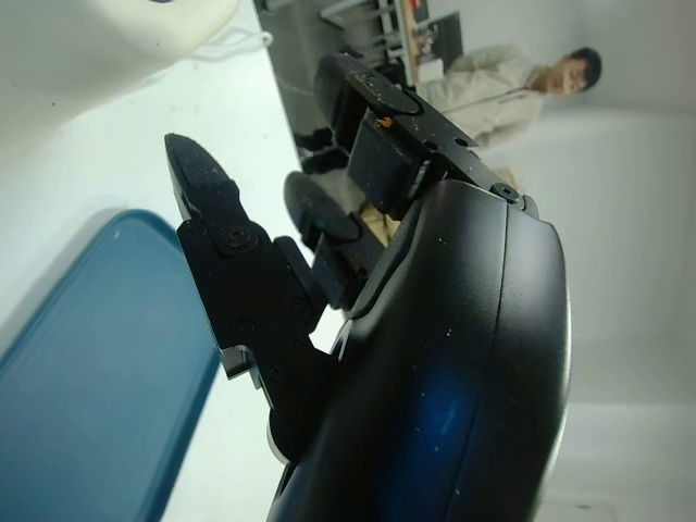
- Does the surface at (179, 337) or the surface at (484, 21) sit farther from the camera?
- the surface at (484, 21)
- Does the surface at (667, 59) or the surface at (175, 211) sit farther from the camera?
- the surface at (667, 59)
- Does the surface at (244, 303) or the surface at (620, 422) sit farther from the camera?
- the surface at (620, 422)
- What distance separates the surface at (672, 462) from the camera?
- 2.2m
